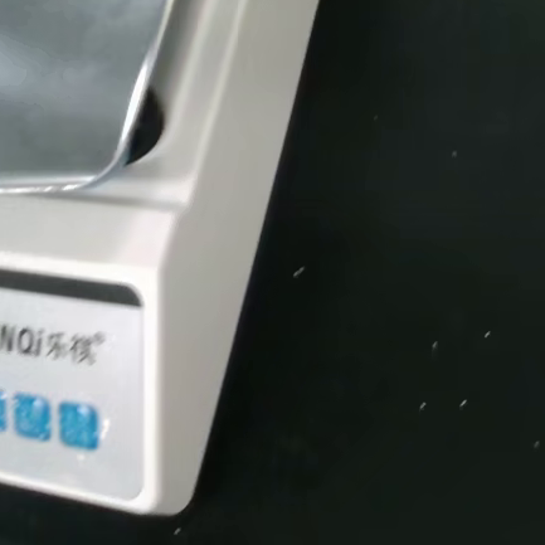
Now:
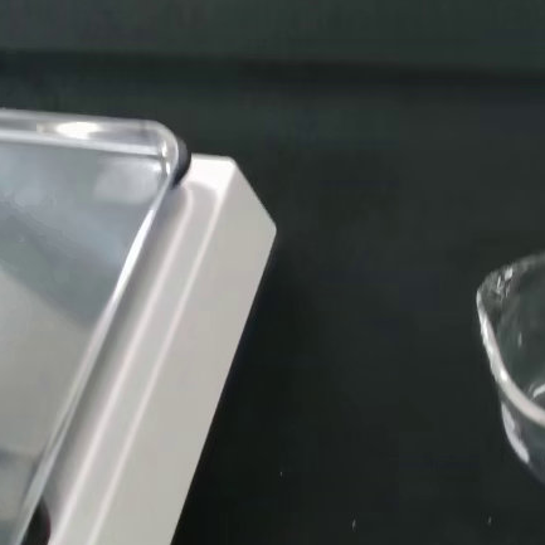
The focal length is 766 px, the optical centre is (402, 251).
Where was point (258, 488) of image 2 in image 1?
[354, 134]
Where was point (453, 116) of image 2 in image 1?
out of view
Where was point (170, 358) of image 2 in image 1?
out of view
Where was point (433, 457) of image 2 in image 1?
[533, 85]
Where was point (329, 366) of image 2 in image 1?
[413, 15]
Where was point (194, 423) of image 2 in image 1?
[284, 66]
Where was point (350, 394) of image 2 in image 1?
[439, 38]
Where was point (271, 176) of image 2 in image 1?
out of view
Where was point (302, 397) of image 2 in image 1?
[389, 47]
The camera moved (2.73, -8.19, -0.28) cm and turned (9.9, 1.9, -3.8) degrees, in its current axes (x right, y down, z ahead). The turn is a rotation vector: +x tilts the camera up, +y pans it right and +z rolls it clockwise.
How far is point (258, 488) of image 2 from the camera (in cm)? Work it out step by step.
Same point in image 1: (354, 134)
Lens distortion: small
Without the rotation = (354, 134) rotated by (-9.9, -1.9, 3.8) degrees = (333, 263)
Parallax in y = 263 − 488 = -225 px
Pixels from centre = 263 − 251 = 12 px
Depth = (focal length × move down − pixels from centre × move ahead) / parallax = (766 × (-8.19) − 12 × (-0.28)) / (-225) = (-6273.54 − (-3.36)) / (-225) = -6270.18 / (-225) = 27.9 cm
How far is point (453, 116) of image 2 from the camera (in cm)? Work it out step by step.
Same point in image 1: out of view, so can't triangulate
Depth by eye ≈ 34.8 cm
